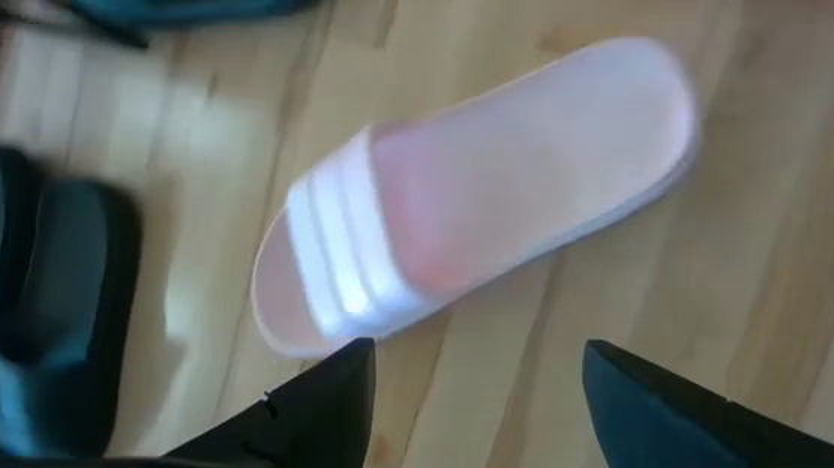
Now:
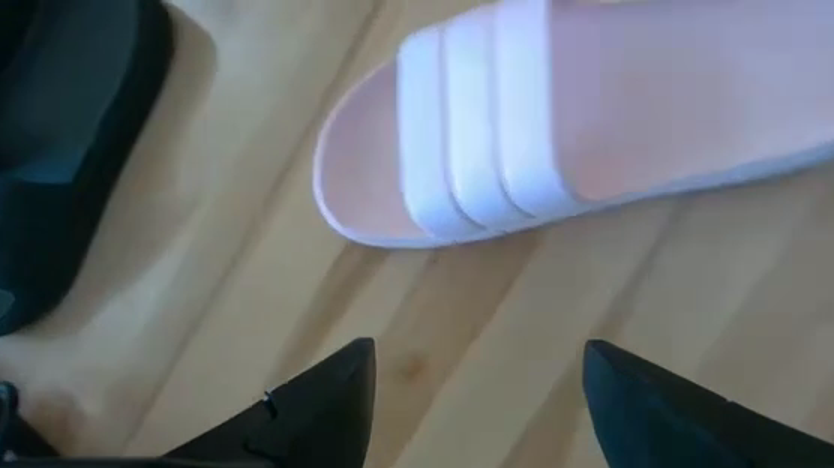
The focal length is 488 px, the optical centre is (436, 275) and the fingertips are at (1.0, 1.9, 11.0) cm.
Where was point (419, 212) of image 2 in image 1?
[330, 327]
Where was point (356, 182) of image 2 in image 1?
[285, 310]
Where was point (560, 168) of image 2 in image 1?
[411, 275]
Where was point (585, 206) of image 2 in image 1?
[454, 294]
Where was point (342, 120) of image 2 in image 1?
[263, 263]
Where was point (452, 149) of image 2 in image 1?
[334, 274]
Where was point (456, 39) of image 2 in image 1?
[320, 185]
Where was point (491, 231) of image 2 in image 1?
[393, 327]
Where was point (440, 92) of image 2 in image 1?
[317, 229]
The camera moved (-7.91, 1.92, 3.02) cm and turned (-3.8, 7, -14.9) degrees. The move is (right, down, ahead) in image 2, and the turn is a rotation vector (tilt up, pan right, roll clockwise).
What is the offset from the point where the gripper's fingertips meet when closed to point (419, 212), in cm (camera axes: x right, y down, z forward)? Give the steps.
Same point in image 1: (330, 327)
Lens distortion: small
Corrected for the turn = (330, 327) rotated by (3.8, -7, 14.9) degrees = (261, 258)
Parallax in x = 261 - 419 = -158 px
Pixels from centre = 261 - 436 = -175 px
Depth = (focal length × move right - pixels from centre × move ahead) / parallax = (488 × (-7.91) - (-175) × 3.02) / (-158) = (-3860.08 - (-528.5)) / (-158) = -3331.58 / (-158) = 21.1 cm
Right of the camera = (x - centre x) × depth / focal length = (419 - 436) × 21.1 / 488 = -0.7 cm
Down from the camera = (y - centre y) × depth / focal length = (212 - 275) × 21.1 / 488 = -2.7 cm
From the fingertips = (right, down, depth) - fingertips = (-0.7, -2.7, 21.1) - (1.0, 1.9, 11.0) = (-1.7, -4.6, 10.1) cm
If I closed now, would that point be between the fingertips? no
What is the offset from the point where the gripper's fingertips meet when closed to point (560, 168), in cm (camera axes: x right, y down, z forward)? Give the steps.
Same point in image 1: (411, 275)
Lens distortion: small
Corrected for the turn = (411, 275) rotated by (3.8, -7, 14.9) degrees = (356, 228)
Parallax in x = 356 - 560 = -204 px
Pixels from centre = 356 - 436 = -80 px
Depth = (focal length × move right - pixels from centre × move ahead) / parallax = (488 × (-7.91) - (-80) × 3.02) / (-204) = (-3860.08 - (-241.6)) / (-204) = -3618.48 / (-204) = 17.7 cm
Right of the camera = (x - centre x) × depth / focal length = (560 - 436) × 17.7 / 488 = 4.5 cm
Down from the camera = (y - centre y) × depth / focal length = (168 - 275) × 17.7 / 488 = -3.9 cm
From the fingertips = (right, down, depth) - fingertips = (4.5, -3.9, 17.7) - (1.0, 1.9, 11.0) = (3.5, -5.8, 6.7) cm
If I closed now, would that point be between the fingertips? no
